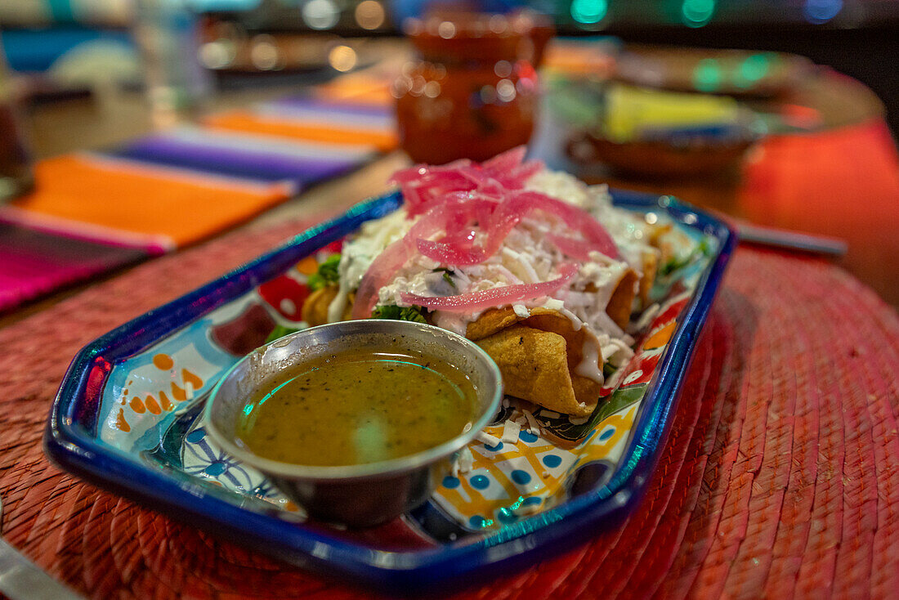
d(the blurred bowl in background located at (712, 70), the blue rimmed ceramic tray located at (466, 510)) = 0.646 meters
depth of the pickled red onion located at (494, 295) = 0.243 meters
the blue rimmed ceramic tray vs the blurred bowl in background located at (712, 70) farther = the blurred bowl in background
estimated depth of point (718, 154) = 0.438 meters
point (458, 490) z distance from camera = 0.205 meters
measured depth of point (827, 474) = 0.215 meters
distance camera to point (534, 398) = 0.234 meters
